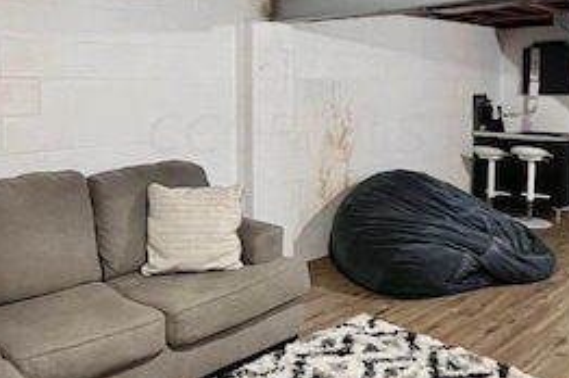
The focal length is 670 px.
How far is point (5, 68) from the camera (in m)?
2.608
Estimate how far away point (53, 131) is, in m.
2.767
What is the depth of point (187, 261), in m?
2.491
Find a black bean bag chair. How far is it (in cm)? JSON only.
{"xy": [431, 240], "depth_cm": 330.3}
